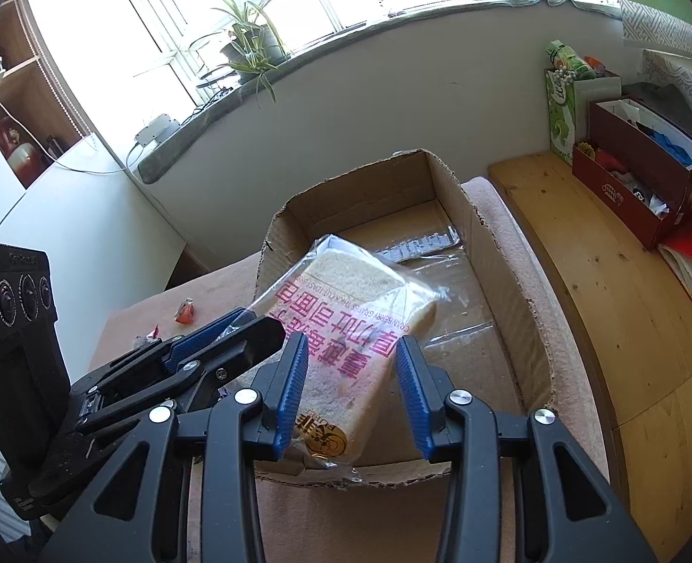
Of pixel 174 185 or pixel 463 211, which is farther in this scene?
pixel 174 185

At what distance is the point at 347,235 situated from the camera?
1.038 feet

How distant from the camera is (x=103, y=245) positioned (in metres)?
0.58

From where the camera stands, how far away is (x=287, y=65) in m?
0.50

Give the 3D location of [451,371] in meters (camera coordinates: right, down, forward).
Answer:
(0.070, 0.061, 0.179)

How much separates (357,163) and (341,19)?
2.888ft

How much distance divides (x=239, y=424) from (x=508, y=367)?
0.17 meters

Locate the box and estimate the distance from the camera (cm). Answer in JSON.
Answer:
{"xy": [502, 291], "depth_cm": 16.3}

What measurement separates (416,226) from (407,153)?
72 millimetres

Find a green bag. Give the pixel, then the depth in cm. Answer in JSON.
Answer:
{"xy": [561, 112], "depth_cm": 47.3}

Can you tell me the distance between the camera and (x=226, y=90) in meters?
0.99

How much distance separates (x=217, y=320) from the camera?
5.83 inches

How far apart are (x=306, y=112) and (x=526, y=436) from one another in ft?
2.26

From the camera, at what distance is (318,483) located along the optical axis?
114 mm

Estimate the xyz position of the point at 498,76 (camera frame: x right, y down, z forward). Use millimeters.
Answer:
(361, -477, 488)

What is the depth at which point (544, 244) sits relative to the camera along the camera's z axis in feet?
1.56

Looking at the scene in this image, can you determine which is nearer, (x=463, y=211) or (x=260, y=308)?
(x=260, y=308)

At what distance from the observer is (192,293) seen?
40.3cm

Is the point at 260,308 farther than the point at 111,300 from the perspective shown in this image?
No
